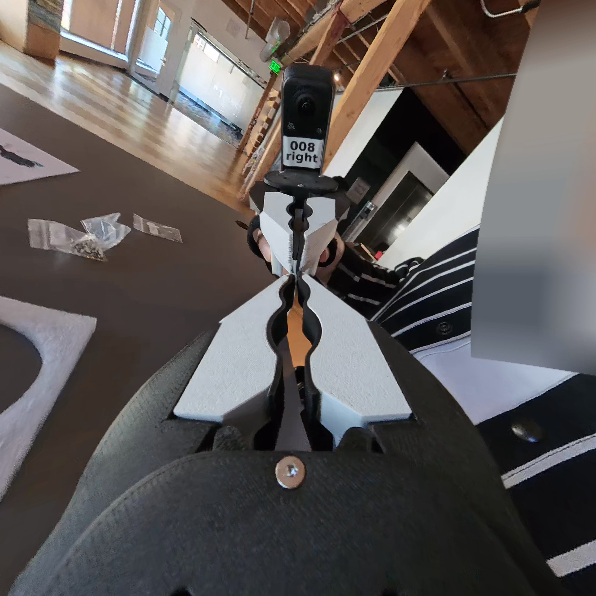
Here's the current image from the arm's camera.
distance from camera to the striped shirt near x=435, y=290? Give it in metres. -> 0.268
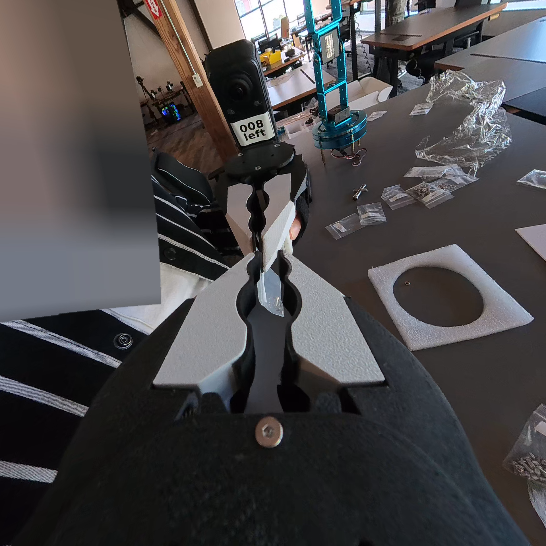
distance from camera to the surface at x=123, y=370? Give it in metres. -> 0.068
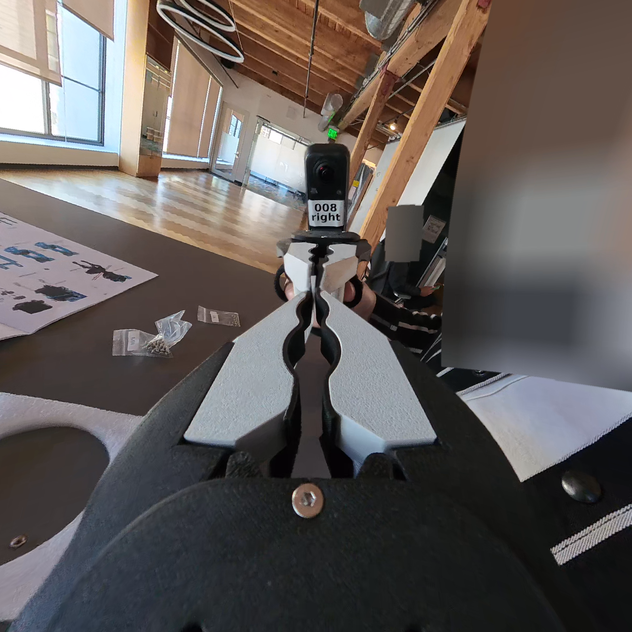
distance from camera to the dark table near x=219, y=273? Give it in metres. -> 0.560
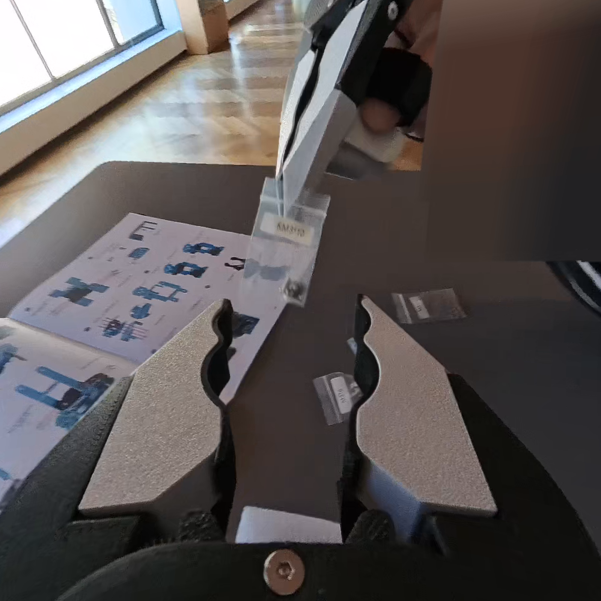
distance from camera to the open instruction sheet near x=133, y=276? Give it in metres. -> 0.406
